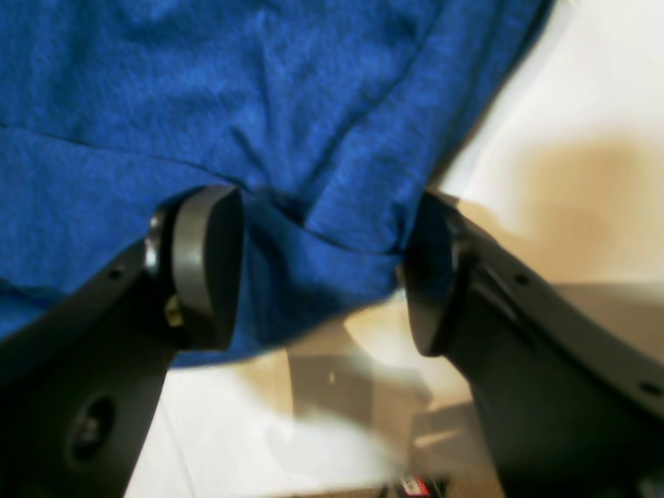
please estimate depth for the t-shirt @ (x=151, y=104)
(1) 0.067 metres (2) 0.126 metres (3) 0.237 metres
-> 2
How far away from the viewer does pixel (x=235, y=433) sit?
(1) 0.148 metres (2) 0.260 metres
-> 1
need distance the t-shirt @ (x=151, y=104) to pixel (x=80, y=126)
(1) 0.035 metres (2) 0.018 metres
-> 1
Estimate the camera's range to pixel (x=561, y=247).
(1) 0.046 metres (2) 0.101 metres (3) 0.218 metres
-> 2
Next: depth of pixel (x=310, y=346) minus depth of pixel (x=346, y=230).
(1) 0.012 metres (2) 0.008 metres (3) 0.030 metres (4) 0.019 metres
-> 3
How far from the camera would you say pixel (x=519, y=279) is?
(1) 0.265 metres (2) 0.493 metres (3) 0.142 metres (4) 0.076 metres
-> 4
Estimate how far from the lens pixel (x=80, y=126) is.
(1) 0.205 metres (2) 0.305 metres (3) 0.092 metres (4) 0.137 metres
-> 4
